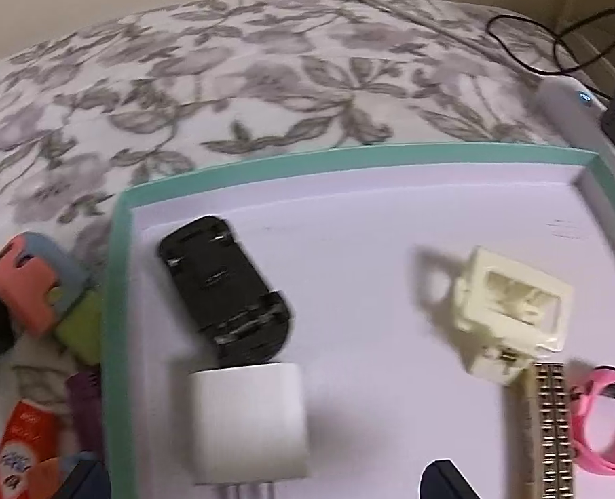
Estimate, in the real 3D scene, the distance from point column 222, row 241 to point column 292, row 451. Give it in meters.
I get 0.091 m.
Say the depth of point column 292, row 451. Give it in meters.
0.126 m.
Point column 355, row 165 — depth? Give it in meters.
Maybe 0.211 m.
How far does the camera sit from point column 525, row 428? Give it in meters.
0.148 m, roughly.
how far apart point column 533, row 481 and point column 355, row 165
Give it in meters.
Around 0.168 m, point to point.
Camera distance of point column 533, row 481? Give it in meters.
Somewhere near 0.131 m.
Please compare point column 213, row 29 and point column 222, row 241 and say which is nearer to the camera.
That would be point column 222, row 241.
